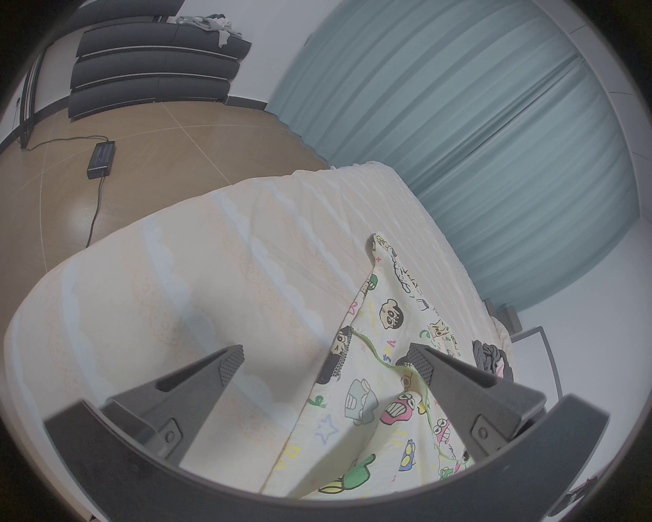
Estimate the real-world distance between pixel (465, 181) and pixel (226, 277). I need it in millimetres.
1569 millimetres
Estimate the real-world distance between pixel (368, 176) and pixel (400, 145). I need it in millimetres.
961 millimetres
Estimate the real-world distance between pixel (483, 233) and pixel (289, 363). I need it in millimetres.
1702 millimetres
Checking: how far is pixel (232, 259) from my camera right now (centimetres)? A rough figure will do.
14 centimetres
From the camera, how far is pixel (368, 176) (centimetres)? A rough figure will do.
54 centimetres
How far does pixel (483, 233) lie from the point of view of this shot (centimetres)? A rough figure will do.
113 centimetres
